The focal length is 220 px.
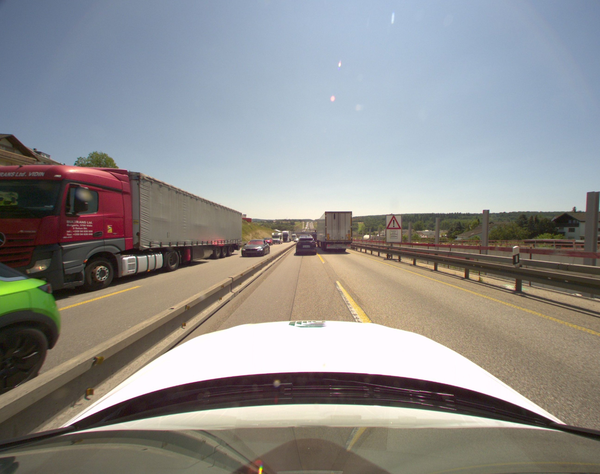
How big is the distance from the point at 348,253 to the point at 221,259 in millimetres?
11055

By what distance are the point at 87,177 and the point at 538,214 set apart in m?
107

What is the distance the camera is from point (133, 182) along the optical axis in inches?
323

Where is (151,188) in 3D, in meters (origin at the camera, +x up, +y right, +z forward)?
(1.87, -6.18, 9.10)

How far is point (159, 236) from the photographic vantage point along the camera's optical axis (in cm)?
949

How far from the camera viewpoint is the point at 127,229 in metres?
7.84

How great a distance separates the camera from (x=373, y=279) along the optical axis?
315 inches

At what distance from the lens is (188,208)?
1182 cm

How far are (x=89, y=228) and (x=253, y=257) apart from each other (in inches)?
433

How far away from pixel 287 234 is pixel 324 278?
7007cm

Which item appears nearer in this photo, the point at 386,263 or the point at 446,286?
the point at 446,286

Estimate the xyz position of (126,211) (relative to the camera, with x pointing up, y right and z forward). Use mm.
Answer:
(826, -6199, 7848)

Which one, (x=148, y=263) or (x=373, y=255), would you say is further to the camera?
(x=373, y=255)

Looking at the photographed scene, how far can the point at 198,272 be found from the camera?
32.6ft

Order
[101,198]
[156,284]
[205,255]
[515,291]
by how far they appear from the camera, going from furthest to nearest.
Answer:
[205,255]
[156,284]
[101,198]
[515,291]

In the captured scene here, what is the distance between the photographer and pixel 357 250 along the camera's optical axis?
25135mm

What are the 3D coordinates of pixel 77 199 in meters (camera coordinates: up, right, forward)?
(1.26, -7.96, 7.89)

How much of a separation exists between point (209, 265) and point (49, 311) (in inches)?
405

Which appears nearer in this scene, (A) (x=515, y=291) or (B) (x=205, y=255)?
(A) (x=515, y=291)

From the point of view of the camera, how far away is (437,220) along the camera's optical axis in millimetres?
18523

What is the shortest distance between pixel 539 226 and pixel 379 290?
9942 centimetres

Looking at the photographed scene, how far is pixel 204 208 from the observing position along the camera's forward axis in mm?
13849

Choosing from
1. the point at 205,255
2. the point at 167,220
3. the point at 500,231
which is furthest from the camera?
the point at 500,231
